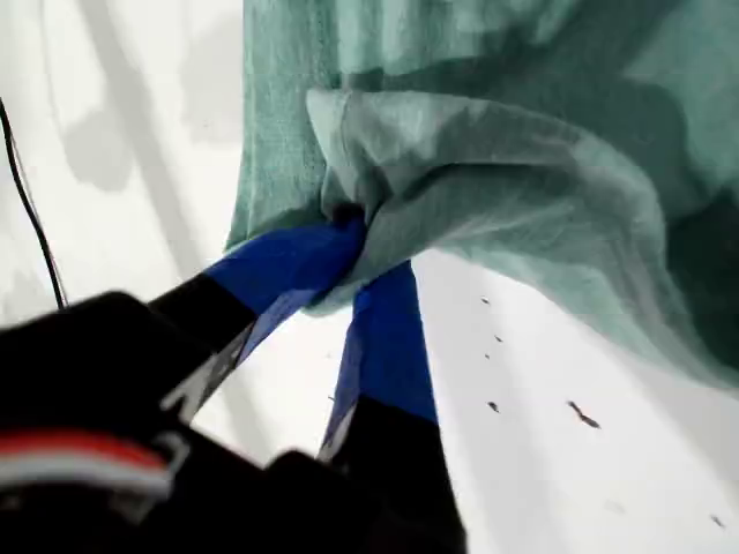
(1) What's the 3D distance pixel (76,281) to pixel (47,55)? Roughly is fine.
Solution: 0.17 meters
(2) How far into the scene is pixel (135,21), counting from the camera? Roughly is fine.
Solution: 0.26 meters
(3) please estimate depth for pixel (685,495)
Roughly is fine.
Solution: 0.18 meters
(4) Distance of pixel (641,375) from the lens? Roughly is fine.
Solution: 0.17 meters
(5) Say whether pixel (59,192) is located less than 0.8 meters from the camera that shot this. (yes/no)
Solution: yes
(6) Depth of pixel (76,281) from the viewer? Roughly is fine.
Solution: 0.42 meters
